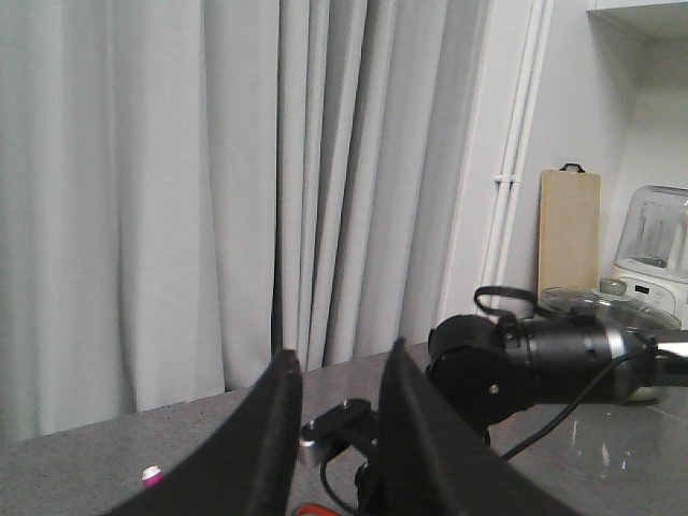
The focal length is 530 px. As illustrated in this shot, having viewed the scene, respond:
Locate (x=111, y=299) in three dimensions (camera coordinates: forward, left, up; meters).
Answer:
(0.679, 0.297, -0.080)

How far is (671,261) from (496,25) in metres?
0.703

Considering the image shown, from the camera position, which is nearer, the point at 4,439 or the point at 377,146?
the point at 4,439

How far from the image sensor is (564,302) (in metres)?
1.008

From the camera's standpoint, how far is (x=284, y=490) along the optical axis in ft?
0.285

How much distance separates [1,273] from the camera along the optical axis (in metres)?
0.606

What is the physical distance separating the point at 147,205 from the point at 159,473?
0.650m

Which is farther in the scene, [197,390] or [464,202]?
[464,202]

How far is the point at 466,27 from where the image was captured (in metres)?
0.994

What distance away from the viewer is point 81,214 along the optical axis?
616 mm

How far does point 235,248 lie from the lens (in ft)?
2.644

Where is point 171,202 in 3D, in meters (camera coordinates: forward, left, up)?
(0.683, 0.223, 0.044)

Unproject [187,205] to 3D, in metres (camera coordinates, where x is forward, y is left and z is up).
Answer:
(0.692, 0.205, 0.040)

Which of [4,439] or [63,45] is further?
[4,439]

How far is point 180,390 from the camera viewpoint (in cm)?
74.9

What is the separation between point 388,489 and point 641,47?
63.54 inches

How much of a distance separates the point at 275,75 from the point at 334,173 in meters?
0.182

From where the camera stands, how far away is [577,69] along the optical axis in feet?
4.113

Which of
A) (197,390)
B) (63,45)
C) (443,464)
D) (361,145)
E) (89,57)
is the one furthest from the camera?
(361,145)

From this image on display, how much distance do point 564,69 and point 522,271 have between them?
1.575 ft

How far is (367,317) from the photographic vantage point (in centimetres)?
100.5

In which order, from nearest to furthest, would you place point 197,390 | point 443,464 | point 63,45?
point 443,464 < point 63,45 < point 197,390

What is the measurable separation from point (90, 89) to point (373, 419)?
477 millimetres
